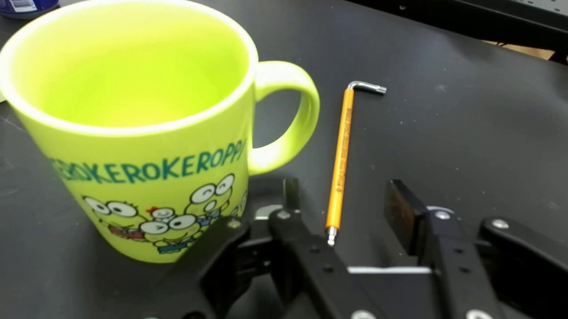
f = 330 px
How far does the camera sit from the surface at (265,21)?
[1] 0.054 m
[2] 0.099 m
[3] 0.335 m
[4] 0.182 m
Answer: 3
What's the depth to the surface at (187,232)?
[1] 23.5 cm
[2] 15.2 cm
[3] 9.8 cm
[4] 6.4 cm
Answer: 2
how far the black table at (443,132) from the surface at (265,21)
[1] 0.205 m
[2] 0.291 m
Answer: 1
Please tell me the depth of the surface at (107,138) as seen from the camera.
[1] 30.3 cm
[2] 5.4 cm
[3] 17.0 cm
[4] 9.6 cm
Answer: 4
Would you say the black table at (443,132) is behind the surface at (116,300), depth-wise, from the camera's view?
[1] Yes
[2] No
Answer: 1
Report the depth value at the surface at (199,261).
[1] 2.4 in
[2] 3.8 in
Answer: 2
